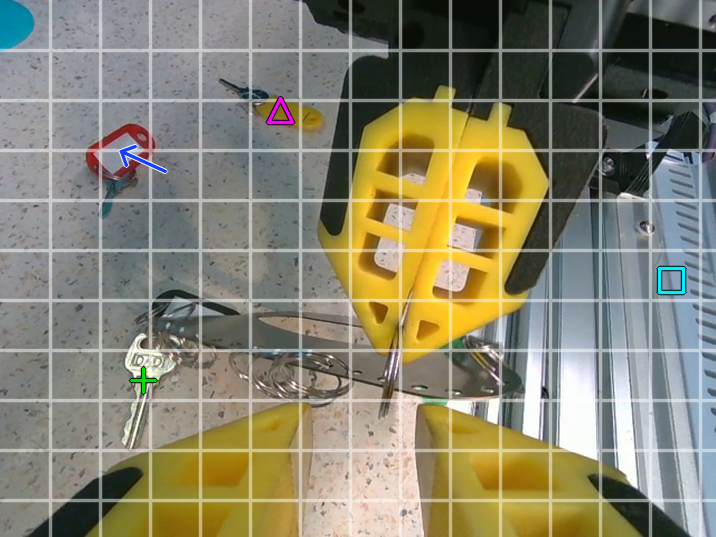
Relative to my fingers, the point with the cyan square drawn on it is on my right.
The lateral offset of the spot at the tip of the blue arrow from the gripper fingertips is 14.4 centimetres left.
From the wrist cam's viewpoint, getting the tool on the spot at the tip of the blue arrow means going up.
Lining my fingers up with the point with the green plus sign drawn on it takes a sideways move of 10.2 centimetres left.
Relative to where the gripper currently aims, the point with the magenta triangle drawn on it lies 6.0 centimetres left and 3.3 centimetres up.
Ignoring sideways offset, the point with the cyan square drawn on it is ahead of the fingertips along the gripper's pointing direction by 17.6 centimetres.
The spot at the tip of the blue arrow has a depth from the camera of 25.5 centimetres.
